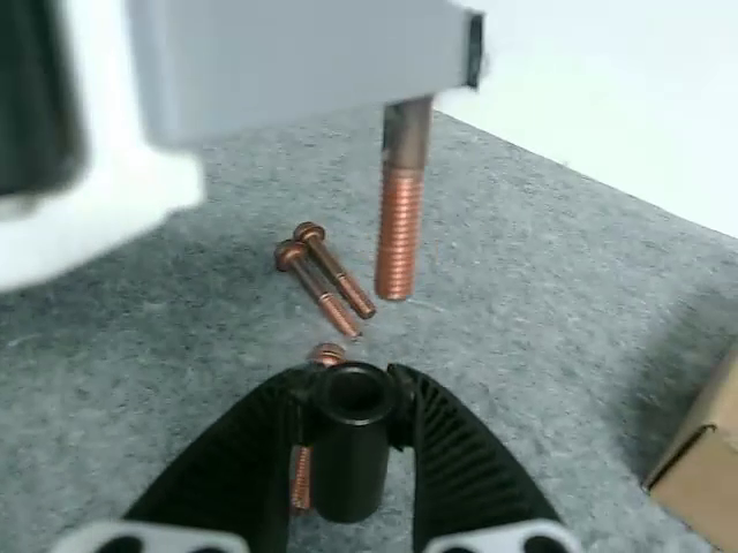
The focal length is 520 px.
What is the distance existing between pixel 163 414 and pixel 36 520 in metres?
0.055

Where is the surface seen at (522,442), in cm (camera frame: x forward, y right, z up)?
(23.3, 6.2, -7.4)

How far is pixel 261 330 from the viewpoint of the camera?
0.854 ft

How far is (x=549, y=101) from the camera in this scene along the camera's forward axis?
1.499 ft

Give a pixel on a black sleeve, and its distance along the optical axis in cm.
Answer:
[348,444], 10.5 cm

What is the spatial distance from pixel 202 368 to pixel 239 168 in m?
0.187

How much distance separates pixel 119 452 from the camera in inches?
7.99

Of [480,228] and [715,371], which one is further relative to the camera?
[480,228]

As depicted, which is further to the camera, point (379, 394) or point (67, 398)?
point (67, 398)

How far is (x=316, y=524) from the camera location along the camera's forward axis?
19.2 cm

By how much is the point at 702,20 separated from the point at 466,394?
32.4 centimetres

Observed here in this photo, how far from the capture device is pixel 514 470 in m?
0.087

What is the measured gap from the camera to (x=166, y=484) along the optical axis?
7.8cm

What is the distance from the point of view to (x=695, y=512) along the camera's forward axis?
209 mm

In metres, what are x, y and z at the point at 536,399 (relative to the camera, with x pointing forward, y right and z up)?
(0.254, 0.075, -0.060)

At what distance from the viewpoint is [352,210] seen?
1.177 ft

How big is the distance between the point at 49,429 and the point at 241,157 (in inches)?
9.50

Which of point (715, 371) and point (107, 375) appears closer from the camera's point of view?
point (107, 375)
